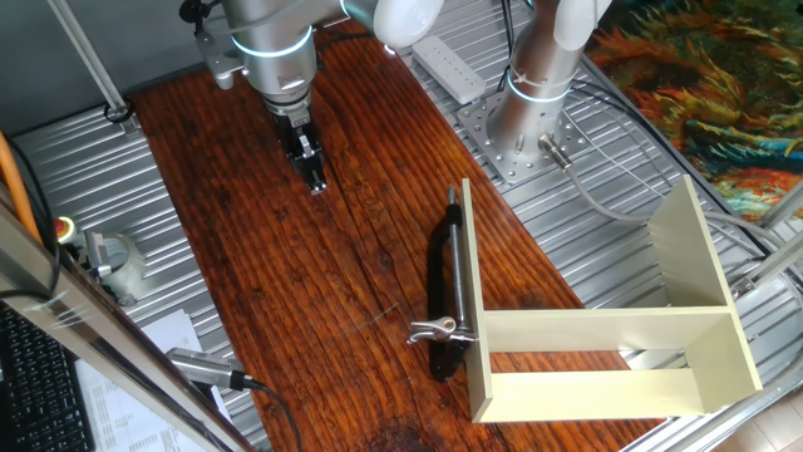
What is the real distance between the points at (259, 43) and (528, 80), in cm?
56.3
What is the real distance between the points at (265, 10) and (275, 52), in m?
0.062
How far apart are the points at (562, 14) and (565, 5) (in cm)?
1.5
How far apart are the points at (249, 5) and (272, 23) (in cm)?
3.4
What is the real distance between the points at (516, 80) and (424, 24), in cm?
46.4
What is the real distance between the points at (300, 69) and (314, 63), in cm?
3.7
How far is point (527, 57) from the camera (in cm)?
104.2
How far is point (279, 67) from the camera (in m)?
0.728
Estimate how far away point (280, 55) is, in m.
0.716
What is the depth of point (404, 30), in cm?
66.4
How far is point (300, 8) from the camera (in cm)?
67.5
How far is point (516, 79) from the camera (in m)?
1.101
